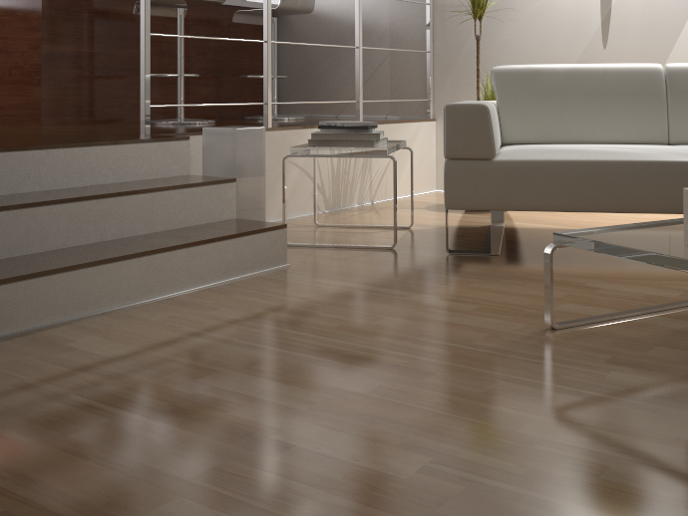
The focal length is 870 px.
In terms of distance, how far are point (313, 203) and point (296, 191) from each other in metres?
0.15

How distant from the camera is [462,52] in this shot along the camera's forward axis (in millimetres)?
5182

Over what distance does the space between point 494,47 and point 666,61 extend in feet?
3.34

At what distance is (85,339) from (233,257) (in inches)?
29.6

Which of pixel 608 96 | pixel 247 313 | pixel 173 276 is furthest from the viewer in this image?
pixel 608 96

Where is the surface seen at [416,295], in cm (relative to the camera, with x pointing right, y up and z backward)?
(22, -11, -275)

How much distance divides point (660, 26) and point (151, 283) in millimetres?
3129

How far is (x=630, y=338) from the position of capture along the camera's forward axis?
2279 millimetres

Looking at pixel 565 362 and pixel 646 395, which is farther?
pixel 565 362

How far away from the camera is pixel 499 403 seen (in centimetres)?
184

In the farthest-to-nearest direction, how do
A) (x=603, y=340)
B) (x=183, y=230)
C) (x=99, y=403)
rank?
(x=183, y=230)
(x=603, y=340)
(x=99, y=403)

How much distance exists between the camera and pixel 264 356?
216 centimetres

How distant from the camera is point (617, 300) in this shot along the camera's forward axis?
8.75 feet

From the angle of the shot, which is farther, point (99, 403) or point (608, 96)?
point (608, 96)

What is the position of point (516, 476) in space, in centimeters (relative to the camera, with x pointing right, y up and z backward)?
(28, -35, -152)

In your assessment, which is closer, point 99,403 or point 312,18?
point 99,403

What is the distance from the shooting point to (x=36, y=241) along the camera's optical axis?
105 inches

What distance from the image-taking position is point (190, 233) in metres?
2.99

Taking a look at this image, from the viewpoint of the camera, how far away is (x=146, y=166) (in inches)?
129

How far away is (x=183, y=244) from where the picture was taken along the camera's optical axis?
280 cm

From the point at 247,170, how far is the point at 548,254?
163 centimetres

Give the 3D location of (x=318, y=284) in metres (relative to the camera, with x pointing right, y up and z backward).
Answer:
(-0.08, -0.08, -2.91)

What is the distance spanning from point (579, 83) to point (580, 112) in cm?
13
